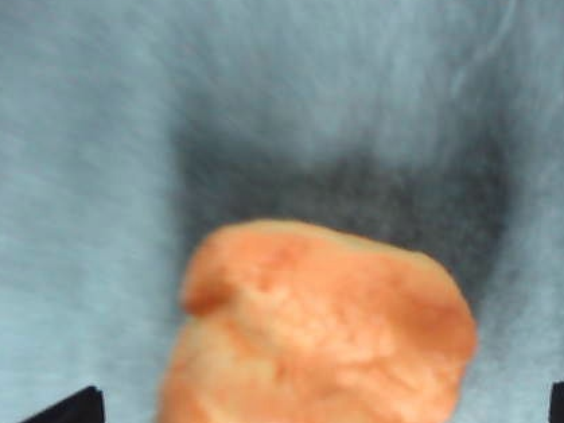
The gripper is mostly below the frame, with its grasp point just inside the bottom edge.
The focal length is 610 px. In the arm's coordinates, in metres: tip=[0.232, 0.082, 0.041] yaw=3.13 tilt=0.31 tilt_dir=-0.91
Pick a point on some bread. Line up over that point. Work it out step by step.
Bread: at (308, 395)
Where the gripper would land: (330, 403)
Offset right in the picture ≈ -0.002 m
Offset up in the picture ≈ 0.007 m
Picture right, in the arm's axes = (cos(yaw), sin(yaw)) = (cos(3.13), sin(3.13)) = (-1.000, 0.012)
Picture up, in the arm's axes = (-sin(yaw), cos(yaw)) = (-0.012, -1.000)
Move = offset right · picture right + offset up · picture up = -0.002 · (-1.000, 0.012) + 0.007 · (-0.012, -1.000) = (0.002, -0.007) m
Goal = tip + move = (0.232, 0.082) + (0.002, -0.007) = (0.234, 0.075) m
Distance to move = √(0.002² + (-0.007)²) = 0.007 m
Lined up to begin with (within 0.02 m)? 0.007 < 0.02, so yes
